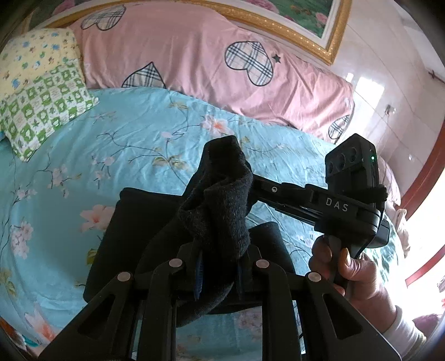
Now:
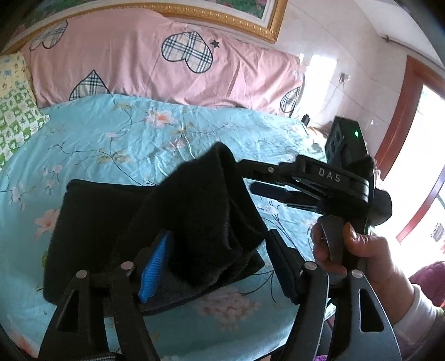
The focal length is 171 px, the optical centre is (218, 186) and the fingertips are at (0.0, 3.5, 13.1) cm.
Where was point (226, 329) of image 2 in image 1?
[255, 341]
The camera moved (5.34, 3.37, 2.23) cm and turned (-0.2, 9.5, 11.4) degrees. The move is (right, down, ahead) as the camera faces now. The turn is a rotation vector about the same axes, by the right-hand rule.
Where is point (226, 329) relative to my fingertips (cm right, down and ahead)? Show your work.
In image 1: (255, 341)
Lens distortion: too large to triangulate
Estimated depth ≈ 13.5 cm
Right of the camera ≈ 0.8 cm
Down from the camera ≈ 15.3 cm
Offset = (right, down, depth) - fingertips = (0.8, 15.3, 13.5) - (0.0, 3.5, 13.1) = (0.8, 11.8, 0.4) cm
Between the fingers? no
